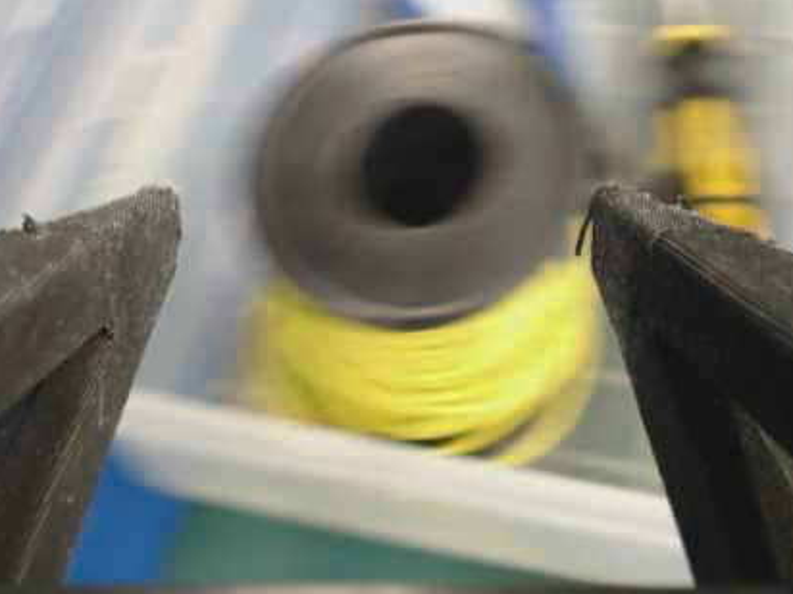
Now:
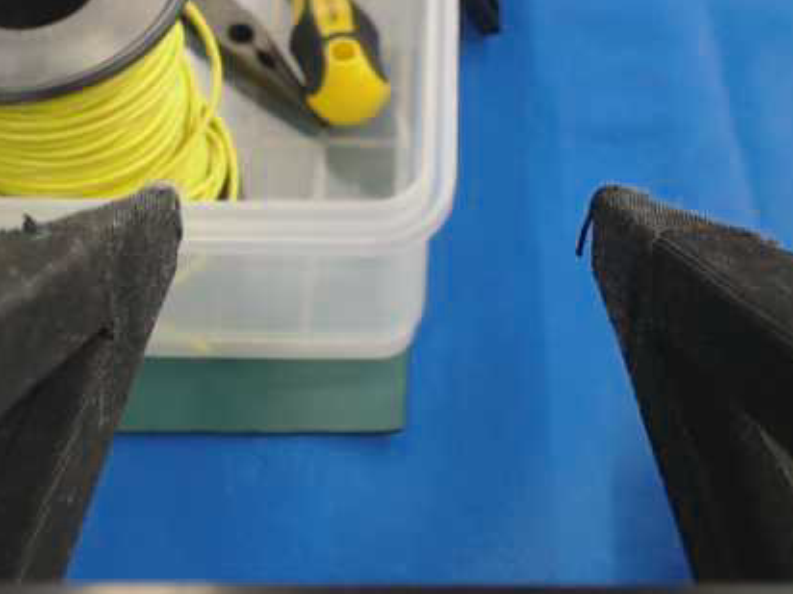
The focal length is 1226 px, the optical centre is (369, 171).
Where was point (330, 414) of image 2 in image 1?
out of view
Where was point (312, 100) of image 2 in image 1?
hidden
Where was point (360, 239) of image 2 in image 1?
hidden
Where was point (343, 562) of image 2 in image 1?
out of view
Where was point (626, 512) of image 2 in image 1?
out of view
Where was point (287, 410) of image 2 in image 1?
out of view
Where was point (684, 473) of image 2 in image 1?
on the gripper
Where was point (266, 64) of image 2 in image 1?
hidden
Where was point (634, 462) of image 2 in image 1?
out of view
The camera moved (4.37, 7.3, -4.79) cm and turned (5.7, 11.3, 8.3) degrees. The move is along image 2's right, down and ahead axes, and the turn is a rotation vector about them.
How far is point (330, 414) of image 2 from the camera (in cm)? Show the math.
Same point in image 1: out of view, so can't triangulate
Depth ~ 32.1 cm
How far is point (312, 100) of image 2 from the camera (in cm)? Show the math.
Same point in image 1: hidden, so can't triangulate
Depth ~ 36.6 cm
